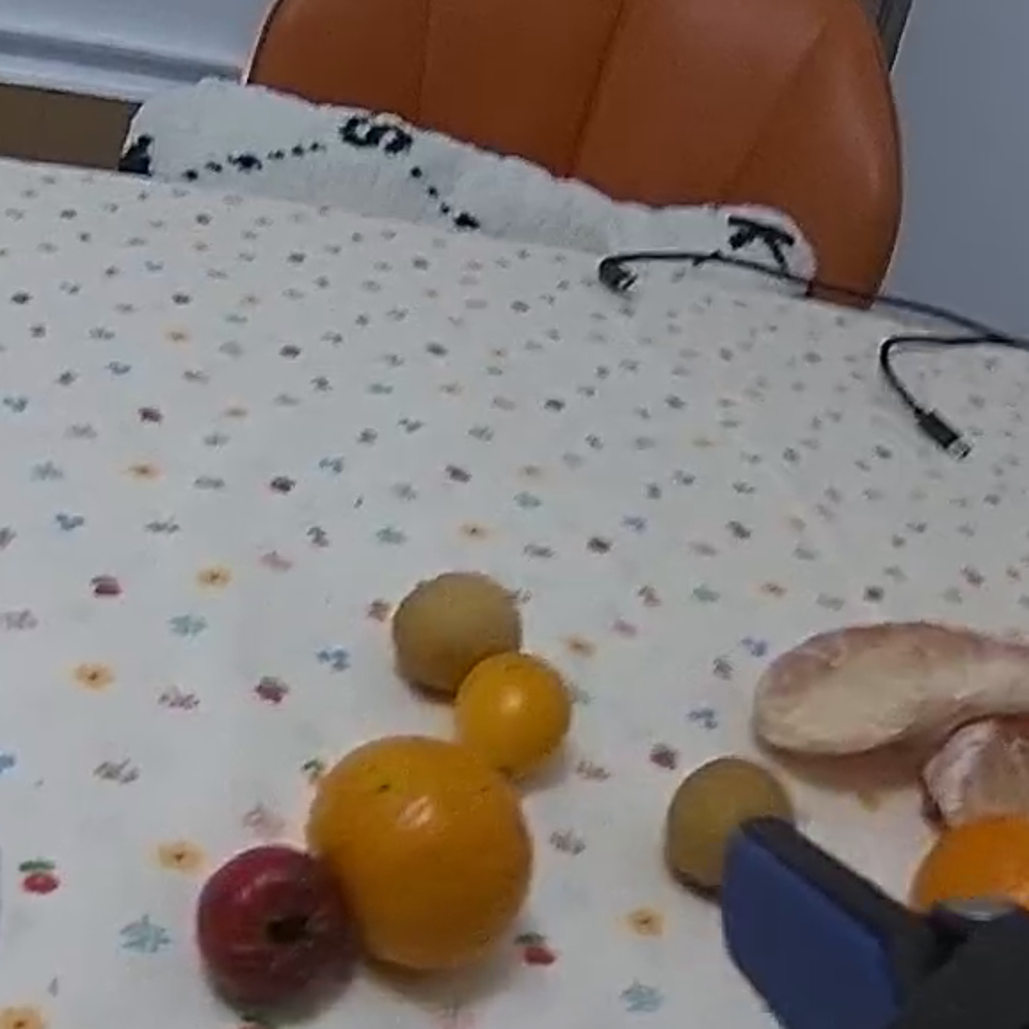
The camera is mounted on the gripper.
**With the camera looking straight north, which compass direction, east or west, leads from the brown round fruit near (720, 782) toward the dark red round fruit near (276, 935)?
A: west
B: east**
A

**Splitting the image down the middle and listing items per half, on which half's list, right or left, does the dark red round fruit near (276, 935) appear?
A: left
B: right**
A

